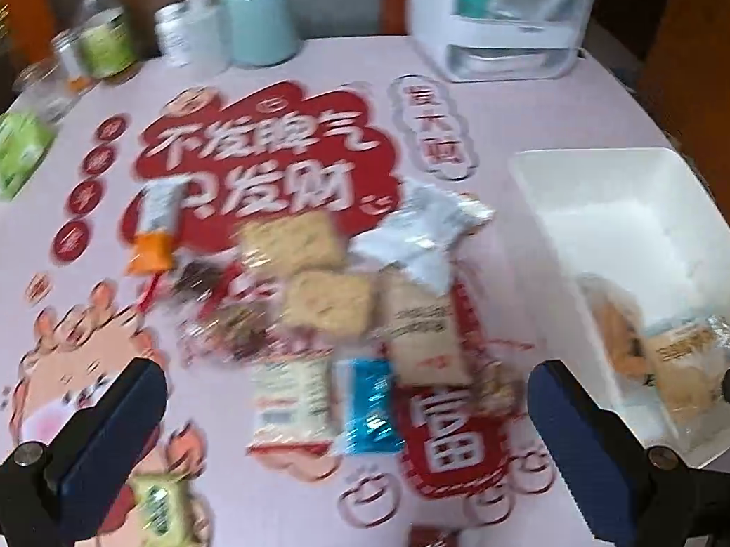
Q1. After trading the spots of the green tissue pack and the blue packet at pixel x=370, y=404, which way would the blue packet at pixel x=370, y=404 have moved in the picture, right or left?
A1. left

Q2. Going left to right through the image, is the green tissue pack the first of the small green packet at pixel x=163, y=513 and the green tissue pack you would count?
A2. yes

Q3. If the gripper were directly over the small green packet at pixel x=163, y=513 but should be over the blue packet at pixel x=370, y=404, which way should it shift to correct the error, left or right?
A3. right

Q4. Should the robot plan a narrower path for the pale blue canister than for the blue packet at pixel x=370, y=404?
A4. no

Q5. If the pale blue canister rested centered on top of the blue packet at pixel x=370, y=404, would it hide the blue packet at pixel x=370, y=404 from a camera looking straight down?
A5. yes

